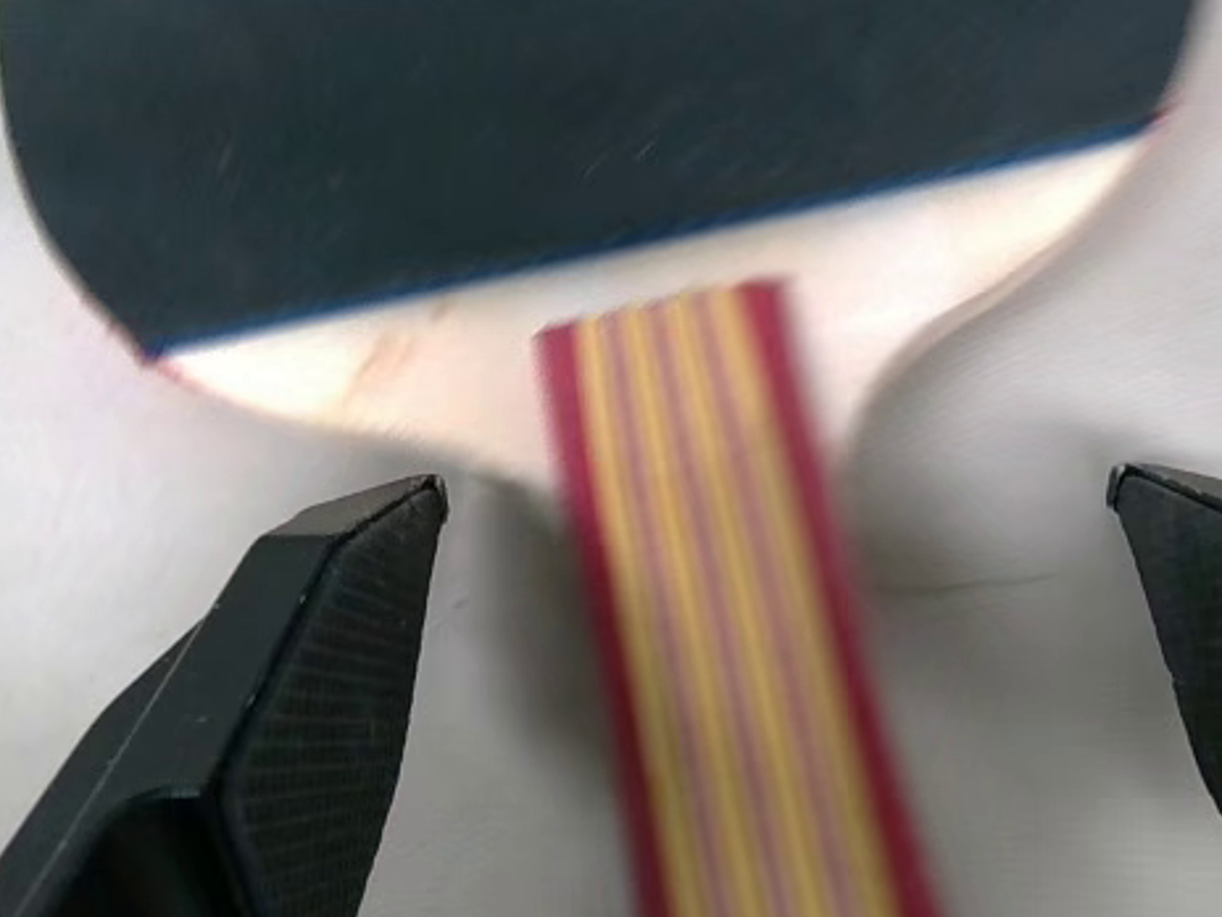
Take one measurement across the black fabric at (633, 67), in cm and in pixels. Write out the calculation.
Real size ≈ 13.8 cm
Endpoints: (1, 67), (1170, 67)
Size in the image = 1170 - 1 = 1169 px
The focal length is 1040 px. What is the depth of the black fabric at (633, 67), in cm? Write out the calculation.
Depth = focal length × real size / size in the image = 1040 × 13.8 / 1169 = 12.3 cm
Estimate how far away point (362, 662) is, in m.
0.080
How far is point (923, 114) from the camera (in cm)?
11.5
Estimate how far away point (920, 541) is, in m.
0.108
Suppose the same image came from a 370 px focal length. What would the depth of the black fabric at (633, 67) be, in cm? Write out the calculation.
Depth = focal length × real size / size in the image = 370 × 13.8 / 1169 = 4.4 cm
